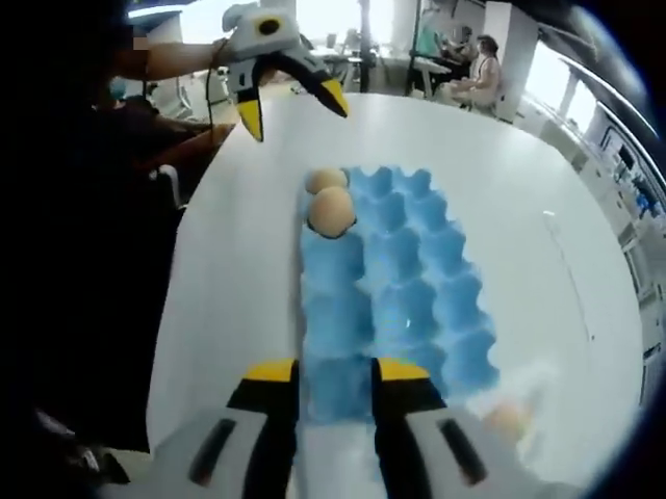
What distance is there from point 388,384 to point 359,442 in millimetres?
66

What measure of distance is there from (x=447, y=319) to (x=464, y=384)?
0.170 feet

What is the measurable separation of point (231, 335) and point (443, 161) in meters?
0.371

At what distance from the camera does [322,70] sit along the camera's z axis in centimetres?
17.7

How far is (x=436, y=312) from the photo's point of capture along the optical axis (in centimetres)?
14.4

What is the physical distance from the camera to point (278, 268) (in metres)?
0.200

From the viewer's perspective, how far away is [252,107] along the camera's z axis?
168 mm

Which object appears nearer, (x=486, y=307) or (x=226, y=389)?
(x=226, y=389)

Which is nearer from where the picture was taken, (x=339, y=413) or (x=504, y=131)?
(x=339, y=413)

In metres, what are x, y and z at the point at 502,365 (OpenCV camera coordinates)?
(0.156, 0.103, 0.141)

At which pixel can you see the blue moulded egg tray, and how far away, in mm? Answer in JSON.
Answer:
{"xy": [400, 301], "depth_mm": 157}

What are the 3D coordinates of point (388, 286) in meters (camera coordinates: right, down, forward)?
(0.039, 0.022, 0.157)

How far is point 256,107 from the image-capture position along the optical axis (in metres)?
0.169

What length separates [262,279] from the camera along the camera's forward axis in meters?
0.195

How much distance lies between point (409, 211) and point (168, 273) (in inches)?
10.59

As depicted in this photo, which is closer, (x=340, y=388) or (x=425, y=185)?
(x=340, y=388)

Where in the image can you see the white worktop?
(521, 208)

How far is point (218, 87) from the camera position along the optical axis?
256.4 cm

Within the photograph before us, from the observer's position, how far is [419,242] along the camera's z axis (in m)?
0.170
